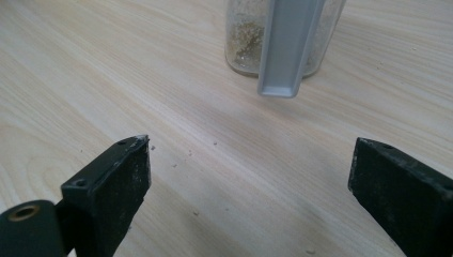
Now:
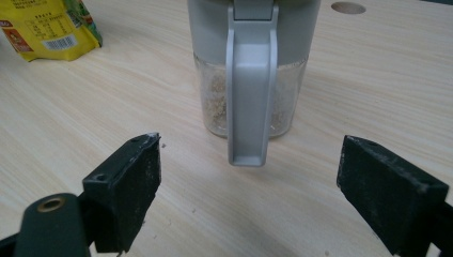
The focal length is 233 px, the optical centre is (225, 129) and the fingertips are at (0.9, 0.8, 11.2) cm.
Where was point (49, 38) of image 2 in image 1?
out of view
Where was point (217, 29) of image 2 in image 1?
out of view
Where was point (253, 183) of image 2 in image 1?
[279, 121]
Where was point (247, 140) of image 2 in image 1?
[280, 70]
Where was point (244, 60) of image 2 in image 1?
out of view
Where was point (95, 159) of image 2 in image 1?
[110, 90]
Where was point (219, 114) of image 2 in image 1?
[243, 49]
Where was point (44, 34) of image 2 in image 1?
out of view
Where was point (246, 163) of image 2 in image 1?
[275, 93]
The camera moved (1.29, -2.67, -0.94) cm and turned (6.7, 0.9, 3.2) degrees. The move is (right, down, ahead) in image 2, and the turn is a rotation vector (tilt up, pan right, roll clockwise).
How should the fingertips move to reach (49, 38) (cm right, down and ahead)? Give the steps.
In image 1: out of view, so can't triangulate
Depth ≈ 24.7 cm
Right of the camera ≈ -18.9 cm
Down from the camera ≈ -9.8 cm
From the fingertips = (right, down, depth) - fingertips = (-18.9, -9.8, 24.7) - (0.9, 0.8, 11.2) = (-19.8, -10.6, 13.5) cm
Is that point where the fingertips would close? no
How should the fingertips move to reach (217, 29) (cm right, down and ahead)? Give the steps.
In image 1: out of view, so can't triangulate
Depth ≈ 11.9 cm
Right of the camera = (x - centre x) · depth / focal length = (217 - 225) · 11.9 / 233 = -0.4 cm
Down from the camera = (y - centre y) · depth / focal length = (29 - 129) · 11.9 / 233 = -5.1 cm
From the fingertips = (right, down, depth) - fingertips = (-0.4, -5.1, 11.9) - (0.9, 0.8, 11.2) = (-1.3, -5.9, 0.7) cm
Is that point where the fingertips would close? no
